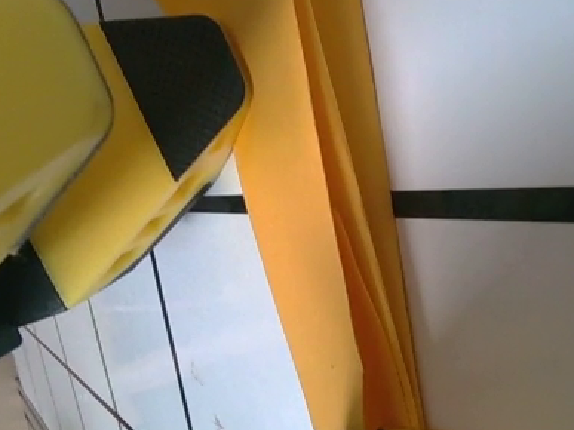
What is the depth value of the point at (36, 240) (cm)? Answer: 12.0
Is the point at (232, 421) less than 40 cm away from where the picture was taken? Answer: Yes
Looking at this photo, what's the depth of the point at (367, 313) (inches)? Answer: 3.5
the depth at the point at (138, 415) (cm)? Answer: 24.2
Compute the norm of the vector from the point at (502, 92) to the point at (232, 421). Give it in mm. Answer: 121
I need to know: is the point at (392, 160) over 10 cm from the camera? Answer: No
